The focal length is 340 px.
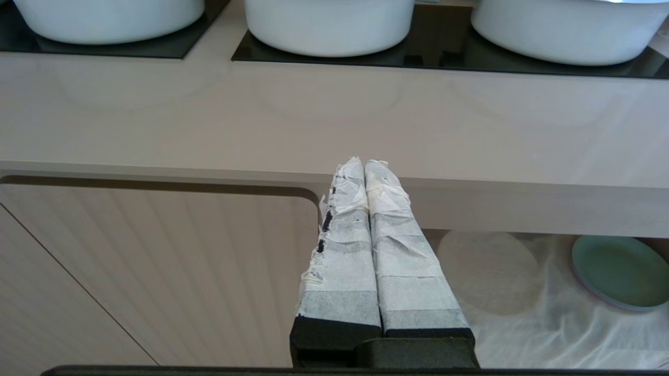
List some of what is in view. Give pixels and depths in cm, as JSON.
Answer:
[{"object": "green plate", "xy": [619, 272], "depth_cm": 76.3}]

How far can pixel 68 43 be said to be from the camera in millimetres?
573

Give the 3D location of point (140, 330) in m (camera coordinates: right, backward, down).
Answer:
(-0.378, -0.658, 0.266)

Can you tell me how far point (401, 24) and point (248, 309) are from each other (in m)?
0.556

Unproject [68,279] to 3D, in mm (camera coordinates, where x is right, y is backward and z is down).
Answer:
(-421, -535, 136)

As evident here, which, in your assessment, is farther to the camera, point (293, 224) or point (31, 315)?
point (31, 315)

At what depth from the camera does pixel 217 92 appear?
1.611 ft

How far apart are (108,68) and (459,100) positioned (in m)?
0.543

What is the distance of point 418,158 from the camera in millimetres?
403

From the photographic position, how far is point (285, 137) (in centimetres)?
42.3

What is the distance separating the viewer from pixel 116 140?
0.411 metres

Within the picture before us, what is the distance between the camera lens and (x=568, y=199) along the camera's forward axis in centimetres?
40.1

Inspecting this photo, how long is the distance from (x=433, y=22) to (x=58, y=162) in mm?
695

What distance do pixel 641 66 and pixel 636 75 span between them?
50 mm

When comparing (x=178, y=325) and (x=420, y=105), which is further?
(x=178, y=325)

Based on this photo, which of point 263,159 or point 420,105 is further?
point 420,105

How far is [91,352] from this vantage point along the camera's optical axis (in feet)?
2.471

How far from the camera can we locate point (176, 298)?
22.28 inches
